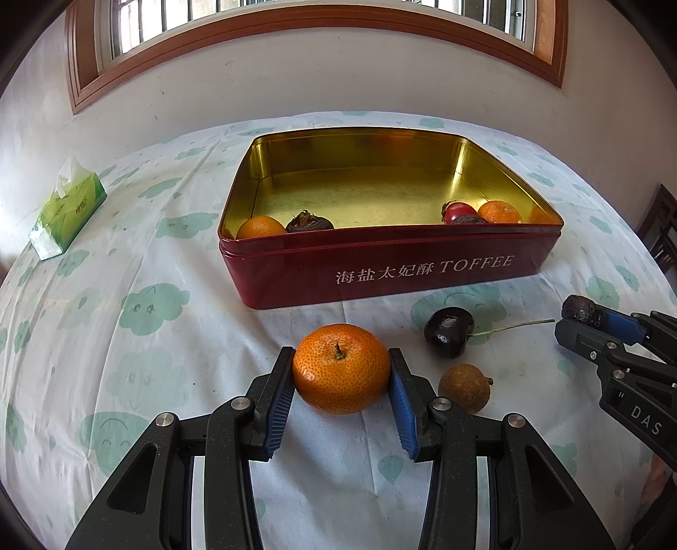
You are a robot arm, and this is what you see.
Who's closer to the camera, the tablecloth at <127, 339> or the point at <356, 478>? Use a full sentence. For the tablecloth at <127, 339> versus the point at <356, 478>, closer to the camera is the point at <356, 478>.
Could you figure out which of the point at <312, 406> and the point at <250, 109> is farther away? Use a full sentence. Of the point at <312, 406> and the point at <250, 109>, the camera is farther from the point at <250, 109>.
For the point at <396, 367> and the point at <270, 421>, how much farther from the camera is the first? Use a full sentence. Along the optical axis, the point at <396, 367> is offset behind the point at <270, 421> by 1.1 in.
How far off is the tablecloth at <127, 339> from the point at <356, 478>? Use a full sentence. The real-world distance between the point at <356, 478> and the tablecloth at <127, 339> is approximately 6.4 in.
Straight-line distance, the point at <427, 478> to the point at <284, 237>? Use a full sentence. The distance separating the point at <427, 478> and the point at <284, 237> is roughly 5.1 in.
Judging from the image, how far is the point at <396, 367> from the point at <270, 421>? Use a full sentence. Between the point at <396, 367> and the point at <270, 421>, the distance is 2.1 in.
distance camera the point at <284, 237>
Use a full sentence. From the lens, the point at <284, 237> is about 4.5 in away.
